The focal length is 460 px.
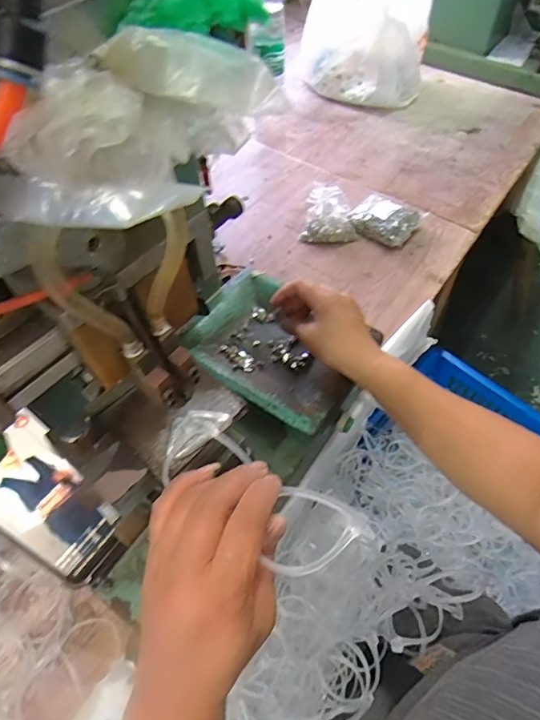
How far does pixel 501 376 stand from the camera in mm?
1436

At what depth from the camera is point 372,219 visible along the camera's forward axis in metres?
0.662

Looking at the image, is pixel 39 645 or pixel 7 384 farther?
pixel 39 645

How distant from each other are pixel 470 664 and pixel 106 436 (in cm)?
26.4

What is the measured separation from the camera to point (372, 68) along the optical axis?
2.804 ft

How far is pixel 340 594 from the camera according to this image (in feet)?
1.600

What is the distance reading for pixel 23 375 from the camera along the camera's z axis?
0.222 m

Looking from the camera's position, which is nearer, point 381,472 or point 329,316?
point 329,316

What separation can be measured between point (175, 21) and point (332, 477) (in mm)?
734

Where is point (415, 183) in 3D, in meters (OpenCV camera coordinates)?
(0.245, -0.298, 0.750)

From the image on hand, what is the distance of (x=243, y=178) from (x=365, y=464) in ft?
1.746

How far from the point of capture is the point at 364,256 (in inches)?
26.25

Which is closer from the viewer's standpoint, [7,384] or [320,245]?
[7,384]

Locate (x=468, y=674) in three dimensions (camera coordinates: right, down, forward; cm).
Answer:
(11.7, 18.4, 27.2)

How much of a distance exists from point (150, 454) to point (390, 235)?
49.3 centimetres

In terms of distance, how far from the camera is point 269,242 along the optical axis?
2.261 ft

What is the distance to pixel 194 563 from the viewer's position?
0.797ft

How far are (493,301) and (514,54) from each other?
2.324 ft

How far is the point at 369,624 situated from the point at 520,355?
1.272m

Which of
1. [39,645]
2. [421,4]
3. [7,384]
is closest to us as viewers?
[7,384]

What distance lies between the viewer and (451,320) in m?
1.453

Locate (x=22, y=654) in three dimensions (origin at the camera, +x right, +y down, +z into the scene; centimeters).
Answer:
(-20.8, 24.8, 41.5)

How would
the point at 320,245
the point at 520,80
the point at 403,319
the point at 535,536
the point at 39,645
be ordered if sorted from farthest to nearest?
the point at 520,80 → the point at 320,245 → the point at 403,319 → the point at 39,645 → the point at 535,536
